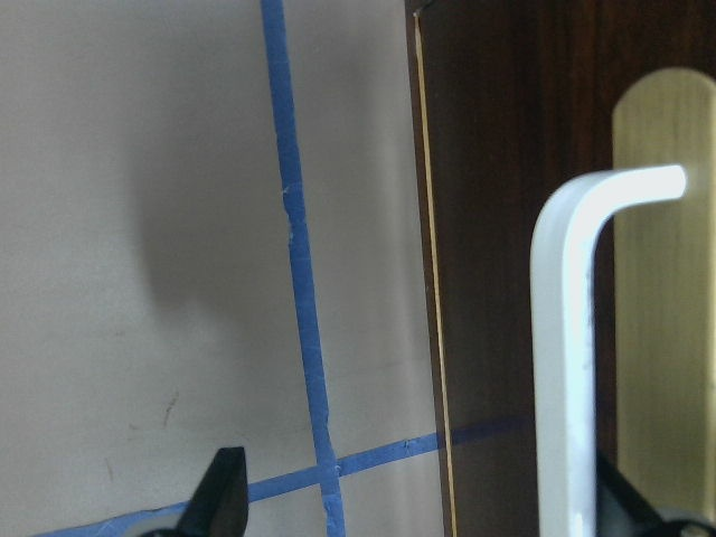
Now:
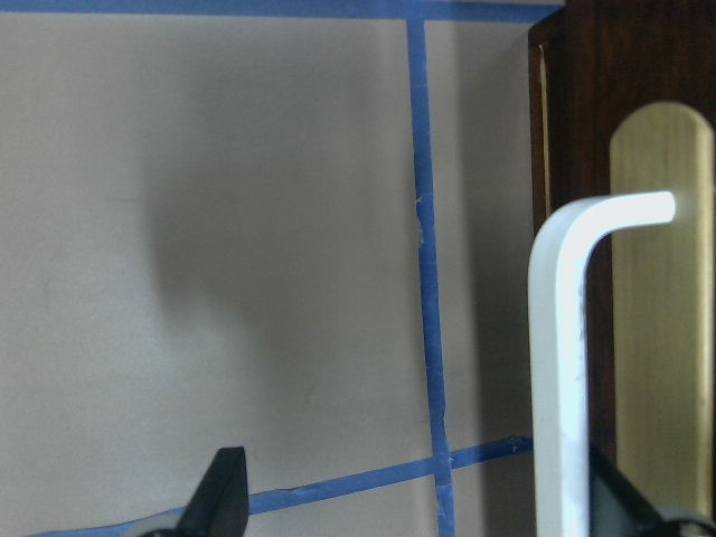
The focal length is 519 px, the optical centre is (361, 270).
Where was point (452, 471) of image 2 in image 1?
[339, 479]
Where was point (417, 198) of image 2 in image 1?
[284, 189]
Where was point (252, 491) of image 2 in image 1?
[111, 513]
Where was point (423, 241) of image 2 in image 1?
[293, 235]
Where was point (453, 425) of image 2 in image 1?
[338, 431]
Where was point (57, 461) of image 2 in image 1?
out of view
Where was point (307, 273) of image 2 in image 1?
[158, 276]
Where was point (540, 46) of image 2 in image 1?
[415, 14]
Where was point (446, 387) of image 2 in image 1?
[329, 392]
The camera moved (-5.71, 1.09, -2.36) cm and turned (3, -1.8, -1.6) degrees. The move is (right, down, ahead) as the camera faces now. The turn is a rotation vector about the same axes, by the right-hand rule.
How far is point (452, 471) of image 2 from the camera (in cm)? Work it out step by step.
Same point in image 1: (339, 479)
Lens distortion: small
Corrected for the turn = (339, 479) rotated by (-3, 1.8, 1.6) degrees = (349, 511)
Shift in x = 349 - 452 = -103 px
Pixels from centre = 349 - 361 = -12 px
Depth = (focal length * move right - pixels from centre * move ahead) / shift = (519 * (-5.71) - (-12) * (-2.36)) / (-103) = (-2963.49 - 28.32) / (-103) = -2991.81 / (-103) = 29.0 cm
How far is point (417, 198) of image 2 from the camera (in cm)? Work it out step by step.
Same point in image 1: (284, 189)
Lens distortion: small
Corrected for the turn = (284, 189) rotated by (-3, 1.8, 1.6) degrees = (303, 215)
Shift in x = 303 - 417 = -114 px
Pixels from centre = 303 - 361 = -58 px
Depth = (focal length * move right - pixels from centre * move ahead) / shift = (519 * (-5.71) - (-58) * (-2.36)) / (-114) = (-2963.49 - 136.88) / (-114) = -3100.37 / (-114) = 27.2 cm
